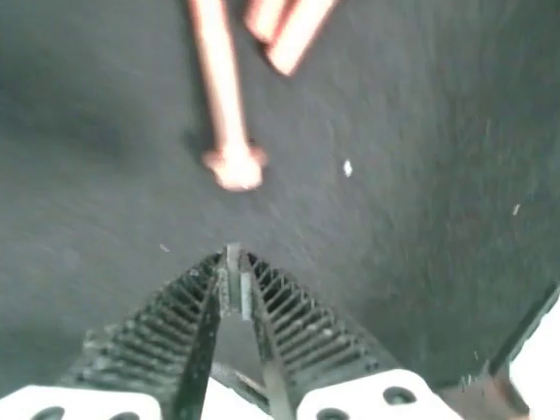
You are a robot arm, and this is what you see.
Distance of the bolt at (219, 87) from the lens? 15 centimetres.
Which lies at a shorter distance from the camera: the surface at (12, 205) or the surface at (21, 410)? The surface at (21, 410).
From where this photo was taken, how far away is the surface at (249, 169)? 16 centimetres.
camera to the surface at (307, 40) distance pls 15 centimetres.
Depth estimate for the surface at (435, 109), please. 16 centimetres.
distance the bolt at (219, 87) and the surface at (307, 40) 3 centimetres.
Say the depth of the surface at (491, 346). 21 centimetres.
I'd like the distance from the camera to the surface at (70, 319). 19 centimetres.
